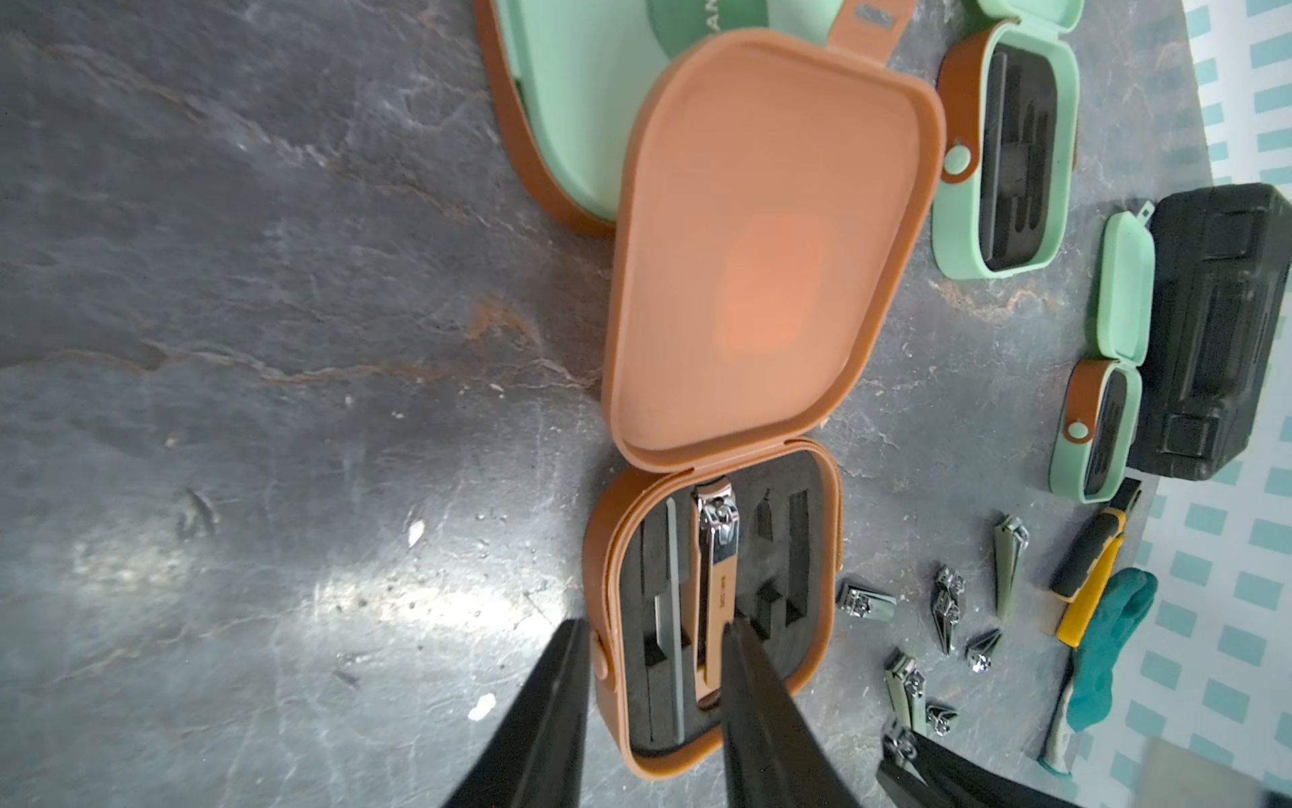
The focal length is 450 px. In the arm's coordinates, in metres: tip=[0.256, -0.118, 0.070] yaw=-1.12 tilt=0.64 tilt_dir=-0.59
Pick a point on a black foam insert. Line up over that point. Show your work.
Black foam insert: pixel (778, 486)
Spot straight below the gripper: (551, 534)
Gap right in the picture: about 0.086 m
Gap up in the picture: about 0.003 m
Picture right, in the arm's axes = (cos(yaw), sin(yaw)) = (cos(-1.12), sin(-1.12)) = (0.436, -0.900)
Picture up, in the arm's axes = (-sin(yaw), cos(yaw)) = (0.900, 0.436)
Move = gap right * picture right + gap up * picture up = 0.086 * (0.436, -0.900) + 0.003 * (0.900, 0.436) = (0.040, -0.076) m
Goal = tip + move = (0.256, -0.118) + (0.040, -0.076) = (0.296, -0.194) m
Length of the move = sqrt(0.040^2 + (-0.076)^2) = 0.086 m
Lined up before moving (within 0.02 m)? 0.086 >= 0.02, so no
